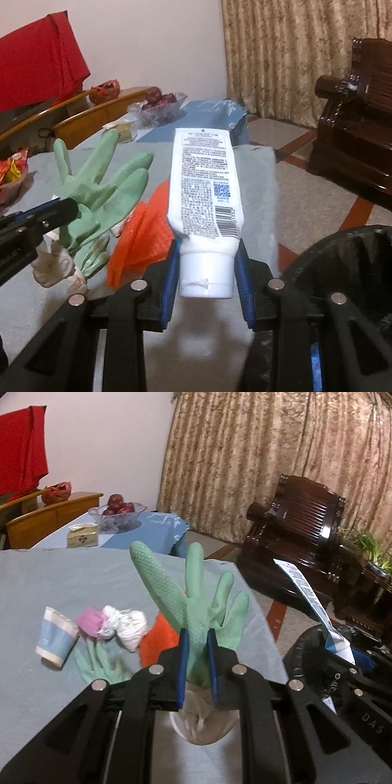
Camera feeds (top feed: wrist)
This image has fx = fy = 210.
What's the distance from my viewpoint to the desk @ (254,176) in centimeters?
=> ~40.7 cm
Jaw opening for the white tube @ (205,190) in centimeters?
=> ~4.4 cm
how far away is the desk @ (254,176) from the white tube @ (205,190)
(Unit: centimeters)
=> ~29.5 cm
